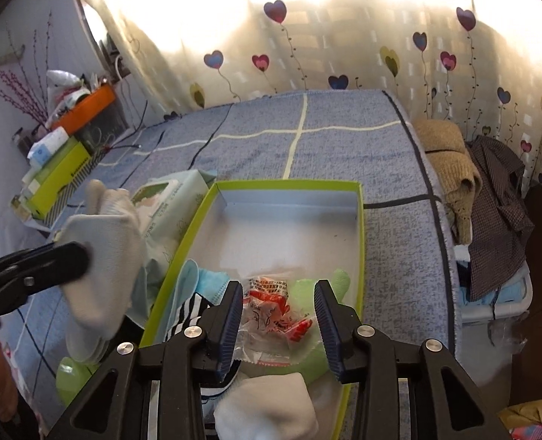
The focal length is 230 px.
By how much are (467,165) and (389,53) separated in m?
0.30

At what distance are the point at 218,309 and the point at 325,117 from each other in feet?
1.16

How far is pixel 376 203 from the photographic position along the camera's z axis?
0.704 ft

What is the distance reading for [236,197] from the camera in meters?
0.25

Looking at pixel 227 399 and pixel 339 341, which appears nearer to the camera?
pixel 339 341

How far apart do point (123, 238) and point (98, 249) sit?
0.02m

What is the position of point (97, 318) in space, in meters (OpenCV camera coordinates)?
(-0.090, 0.050, 0.087)

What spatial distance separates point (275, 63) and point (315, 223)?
471 mm

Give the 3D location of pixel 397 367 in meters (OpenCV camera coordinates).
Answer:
(0.043, 0.050, 0.059)

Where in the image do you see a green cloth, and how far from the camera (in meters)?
(337, 280), 0.144 meters

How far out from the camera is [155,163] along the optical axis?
40.6cm

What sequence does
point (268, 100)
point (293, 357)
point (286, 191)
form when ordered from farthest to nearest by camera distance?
point (268, 100) > point (286, 191) > point (293, 357)

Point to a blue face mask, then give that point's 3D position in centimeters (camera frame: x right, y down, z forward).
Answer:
(213, 280), at (-4.6, 4.8, 17.8)

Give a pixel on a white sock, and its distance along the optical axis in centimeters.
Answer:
[265,412], 8.1 centimeters

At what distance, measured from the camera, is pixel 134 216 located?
0.397 feet

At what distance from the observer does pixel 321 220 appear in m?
0.22

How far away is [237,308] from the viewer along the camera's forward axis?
102 mm

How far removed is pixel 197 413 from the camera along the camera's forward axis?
46 mm

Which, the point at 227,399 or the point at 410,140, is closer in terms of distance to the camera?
the point at 227,399

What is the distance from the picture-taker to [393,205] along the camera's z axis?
0.20 metres
